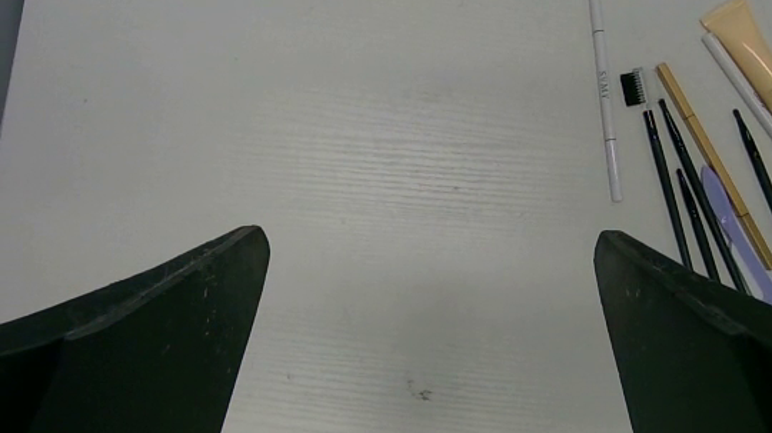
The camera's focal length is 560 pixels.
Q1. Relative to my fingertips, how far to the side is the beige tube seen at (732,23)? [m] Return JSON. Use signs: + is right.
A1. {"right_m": 0.191}

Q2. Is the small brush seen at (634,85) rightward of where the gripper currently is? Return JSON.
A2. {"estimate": true}

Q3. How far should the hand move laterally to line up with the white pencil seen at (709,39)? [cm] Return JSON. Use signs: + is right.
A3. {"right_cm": 17.7}

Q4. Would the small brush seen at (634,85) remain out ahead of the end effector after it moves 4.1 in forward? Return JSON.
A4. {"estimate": true}

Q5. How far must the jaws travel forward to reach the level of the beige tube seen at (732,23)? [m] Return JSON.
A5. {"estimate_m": 0.232}

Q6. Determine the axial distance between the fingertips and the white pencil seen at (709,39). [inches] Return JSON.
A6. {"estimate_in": 8.9}

